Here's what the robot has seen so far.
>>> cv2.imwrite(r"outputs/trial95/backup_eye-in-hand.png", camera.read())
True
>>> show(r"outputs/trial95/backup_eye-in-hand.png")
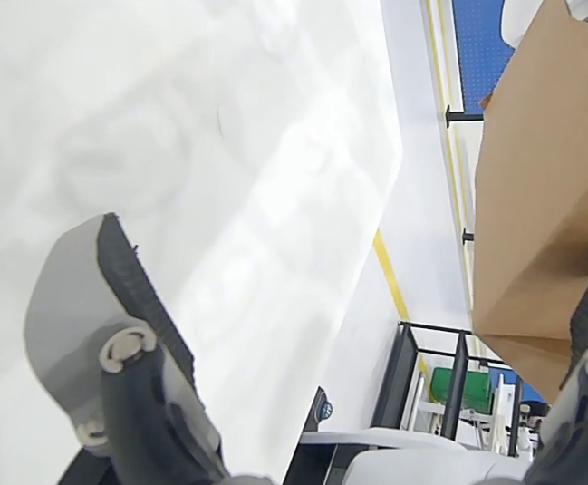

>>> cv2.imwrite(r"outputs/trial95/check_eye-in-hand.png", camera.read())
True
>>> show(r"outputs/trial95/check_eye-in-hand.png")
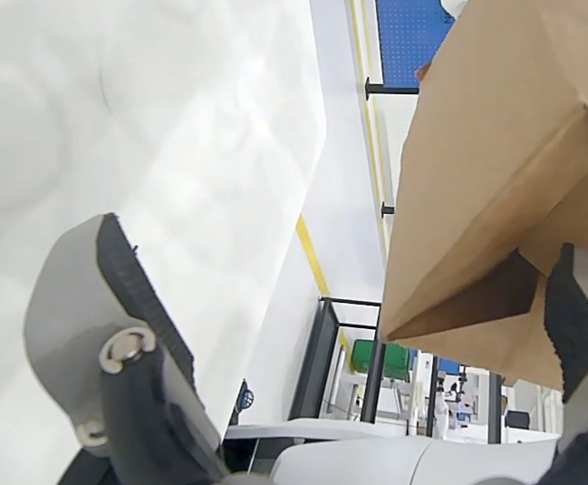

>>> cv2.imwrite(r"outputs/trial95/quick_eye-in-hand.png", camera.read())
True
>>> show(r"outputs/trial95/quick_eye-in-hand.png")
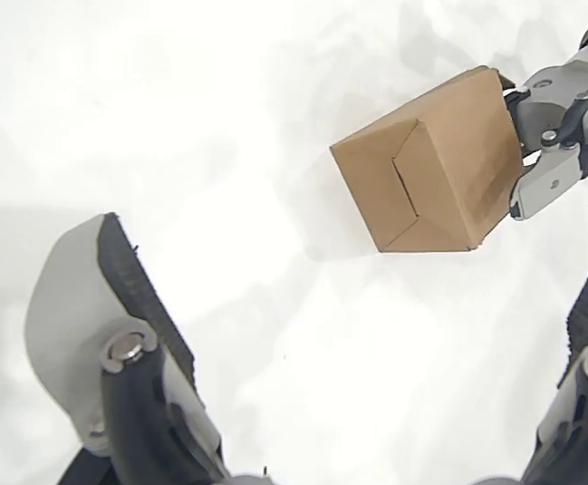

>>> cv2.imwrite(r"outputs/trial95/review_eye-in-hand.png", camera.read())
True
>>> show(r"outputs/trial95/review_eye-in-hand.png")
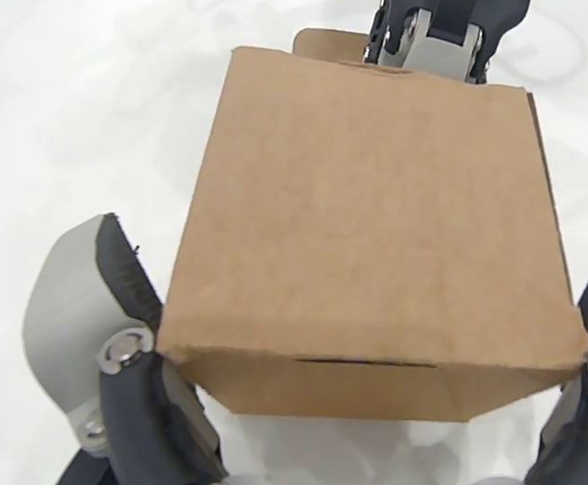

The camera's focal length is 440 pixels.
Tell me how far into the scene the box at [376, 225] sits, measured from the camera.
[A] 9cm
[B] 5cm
[A]
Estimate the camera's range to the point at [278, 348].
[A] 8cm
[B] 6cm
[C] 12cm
[A]
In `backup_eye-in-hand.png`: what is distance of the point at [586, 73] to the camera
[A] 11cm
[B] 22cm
[A]
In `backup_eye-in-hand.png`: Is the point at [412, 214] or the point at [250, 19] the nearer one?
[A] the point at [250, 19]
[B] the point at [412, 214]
[A]
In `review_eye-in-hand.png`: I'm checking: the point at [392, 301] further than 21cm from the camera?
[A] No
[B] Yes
[A]
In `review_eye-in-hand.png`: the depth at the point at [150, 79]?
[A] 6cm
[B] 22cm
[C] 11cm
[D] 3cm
[B]
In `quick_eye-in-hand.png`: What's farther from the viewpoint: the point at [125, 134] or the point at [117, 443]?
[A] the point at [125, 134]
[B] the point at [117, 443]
[A]
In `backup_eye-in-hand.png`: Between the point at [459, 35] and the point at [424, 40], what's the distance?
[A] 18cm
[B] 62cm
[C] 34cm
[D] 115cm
[C]
